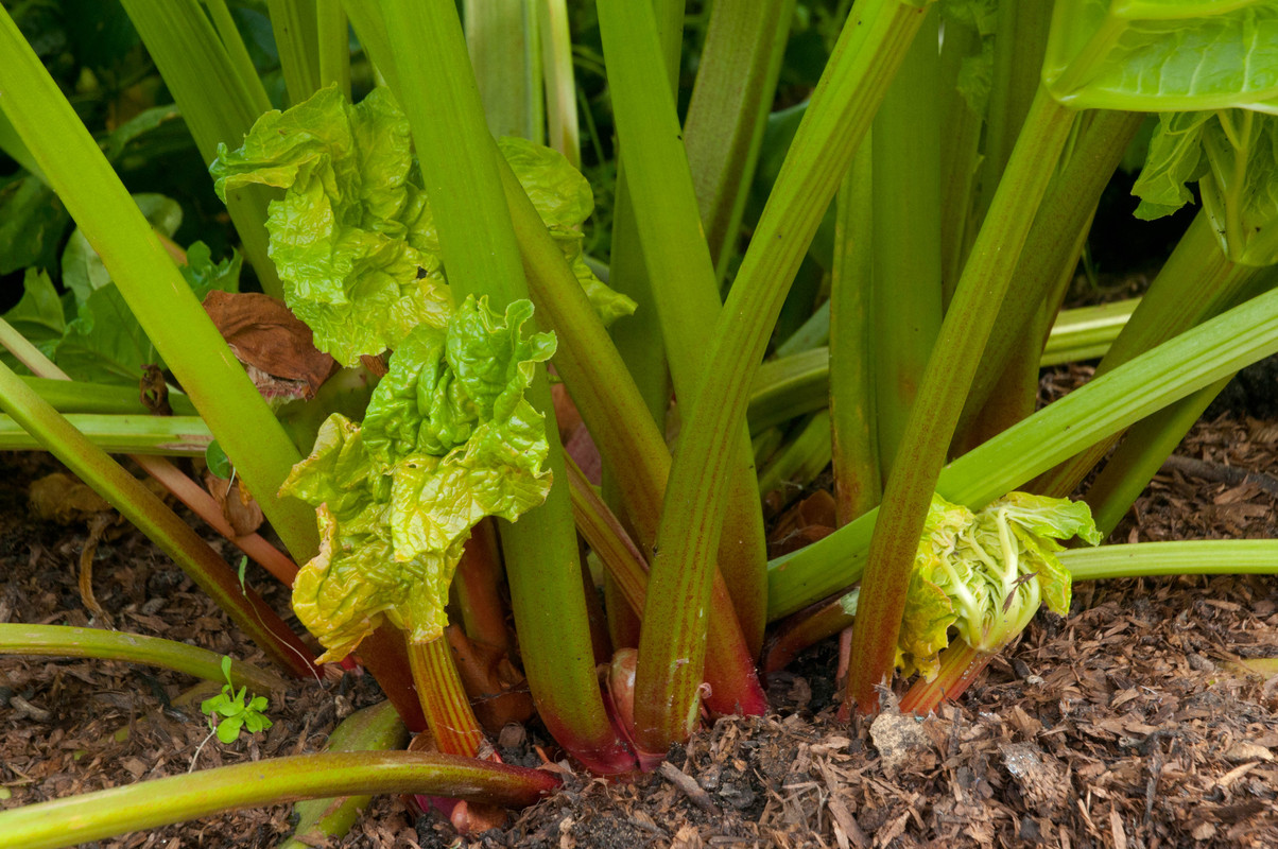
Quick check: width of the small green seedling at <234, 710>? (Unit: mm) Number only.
28
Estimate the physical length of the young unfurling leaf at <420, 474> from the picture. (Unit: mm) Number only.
154
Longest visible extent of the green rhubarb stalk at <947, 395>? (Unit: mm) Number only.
236
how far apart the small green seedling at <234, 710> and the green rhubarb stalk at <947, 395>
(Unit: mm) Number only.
337
